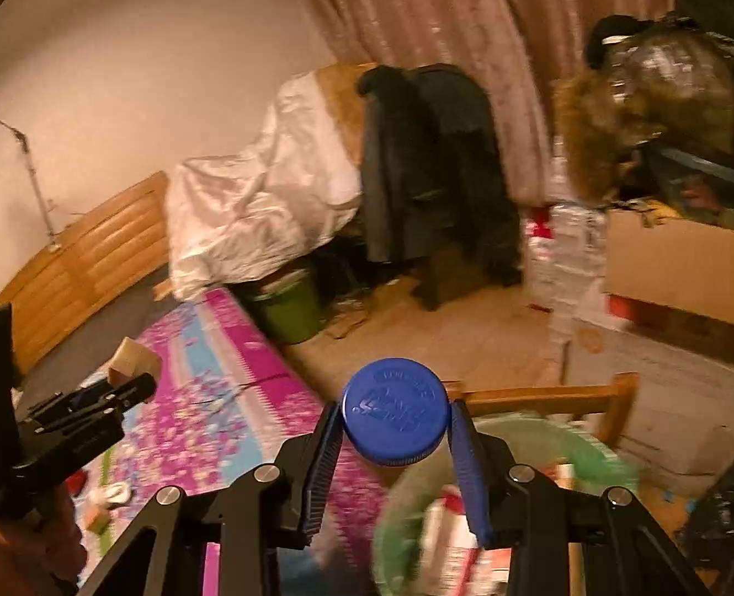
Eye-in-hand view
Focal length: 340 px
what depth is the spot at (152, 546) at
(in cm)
5.3 cm
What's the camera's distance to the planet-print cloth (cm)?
no planet-print cloth in view
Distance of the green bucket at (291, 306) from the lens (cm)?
149.1 cm
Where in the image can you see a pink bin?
pink bin not visible
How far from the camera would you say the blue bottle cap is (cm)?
11.5 cm
